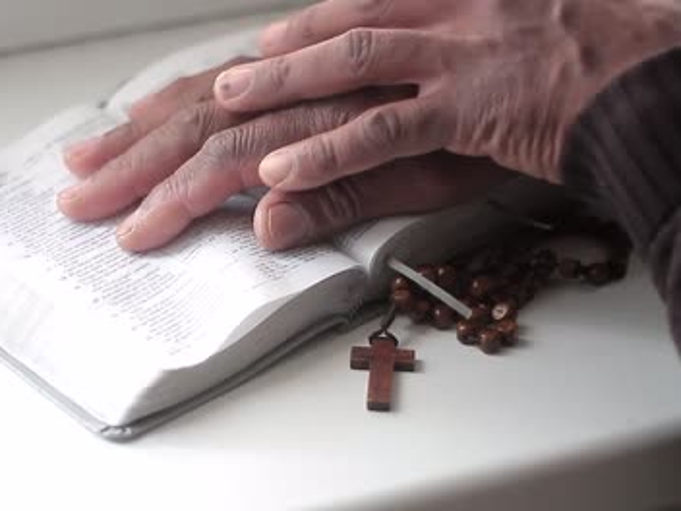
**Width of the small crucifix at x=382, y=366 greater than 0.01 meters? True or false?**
True

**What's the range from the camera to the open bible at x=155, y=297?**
The open bible at x=155, y=297 sits about 0.779 meters away.

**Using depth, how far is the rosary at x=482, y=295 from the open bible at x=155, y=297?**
The distance is about 0.126 meters.

